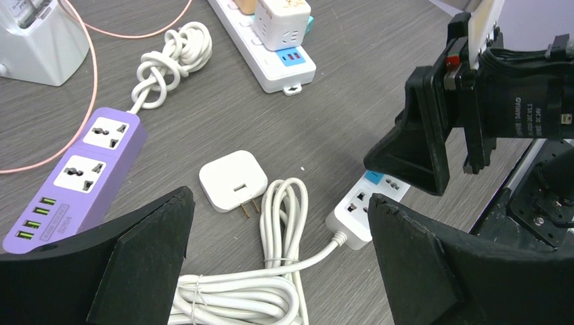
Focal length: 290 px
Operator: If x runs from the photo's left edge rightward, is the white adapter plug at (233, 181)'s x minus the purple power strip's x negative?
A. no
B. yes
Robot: A. no
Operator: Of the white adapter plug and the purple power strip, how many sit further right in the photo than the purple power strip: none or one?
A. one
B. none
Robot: A. one
